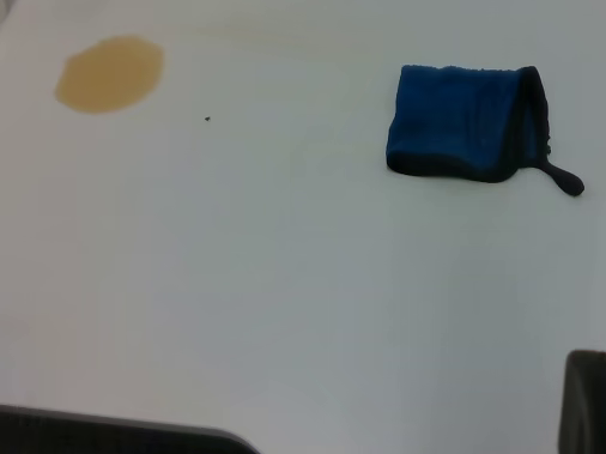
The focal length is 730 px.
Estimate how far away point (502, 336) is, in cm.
48.6
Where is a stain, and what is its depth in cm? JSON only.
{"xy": [108, 77], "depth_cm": 61.3}
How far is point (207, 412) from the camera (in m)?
0.46
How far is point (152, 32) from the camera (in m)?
0.64
